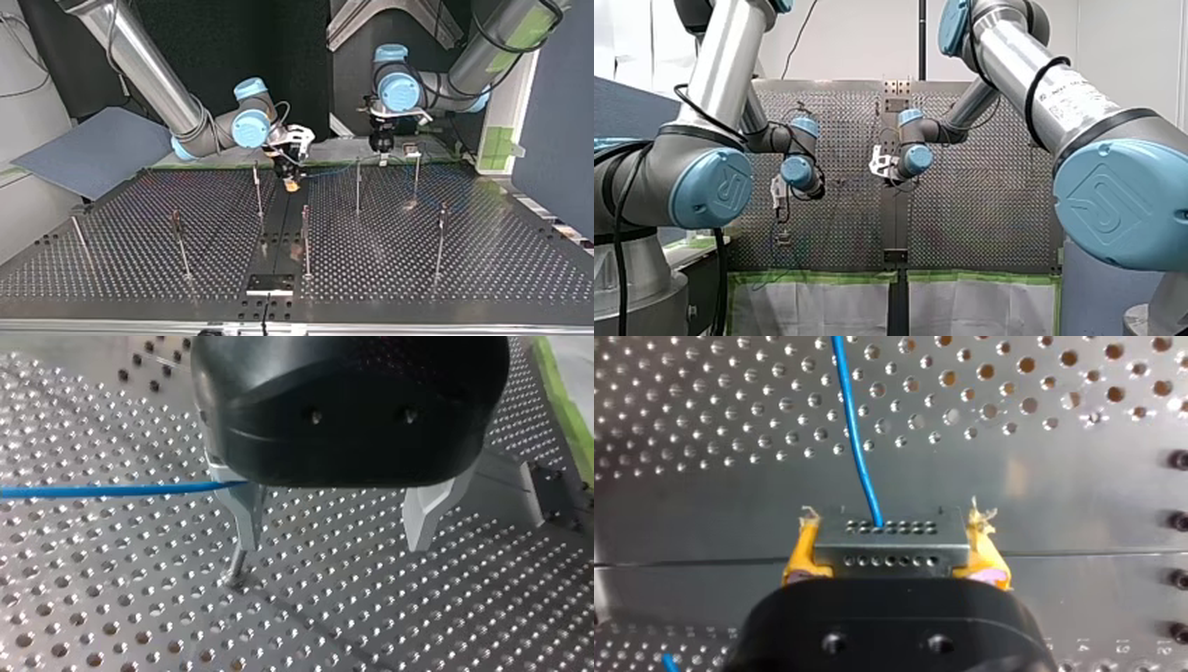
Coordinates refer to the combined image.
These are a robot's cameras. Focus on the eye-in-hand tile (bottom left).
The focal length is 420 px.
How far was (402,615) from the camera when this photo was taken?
32.2cm

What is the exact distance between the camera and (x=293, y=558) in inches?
12.97

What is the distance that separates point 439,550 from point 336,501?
100 millimetres

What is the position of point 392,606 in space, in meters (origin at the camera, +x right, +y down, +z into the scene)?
(0.070, 0.069, 0.325)

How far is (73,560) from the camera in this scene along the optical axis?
0.280m

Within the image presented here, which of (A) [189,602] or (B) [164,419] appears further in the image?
(B) [164,419]

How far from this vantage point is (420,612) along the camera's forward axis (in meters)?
0.329

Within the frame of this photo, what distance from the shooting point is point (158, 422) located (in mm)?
384

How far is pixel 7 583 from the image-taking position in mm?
259

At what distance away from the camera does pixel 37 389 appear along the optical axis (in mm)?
367

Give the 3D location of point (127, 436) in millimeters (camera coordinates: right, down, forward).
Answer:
(-147, -69, 362)

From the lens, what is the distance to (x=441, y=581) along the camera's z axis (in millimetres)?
355

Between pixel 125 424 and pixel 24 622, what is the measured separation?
18.5 cm

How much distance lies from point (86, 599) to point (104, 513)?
0.070m

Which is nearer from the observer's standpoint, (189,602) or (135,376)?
(189,602)

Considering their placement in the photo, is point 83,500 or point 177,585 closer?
point 177,585

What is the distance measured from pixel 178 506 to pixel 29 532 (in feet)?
0.326
